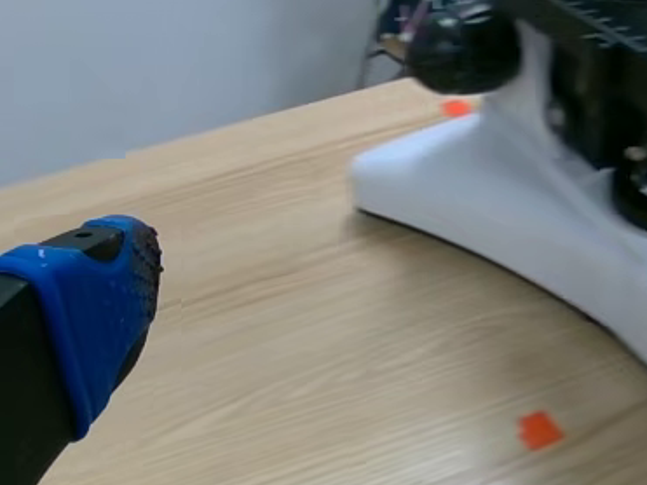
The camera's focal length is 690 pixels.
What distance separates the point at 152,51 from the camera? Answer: The point at 152,51 sits about 136.8 cm away.
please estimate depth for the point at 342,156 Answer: Close to 55.2 cm.
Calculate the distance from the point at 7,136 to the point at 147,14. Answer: About 35.0 cm, straight-line.
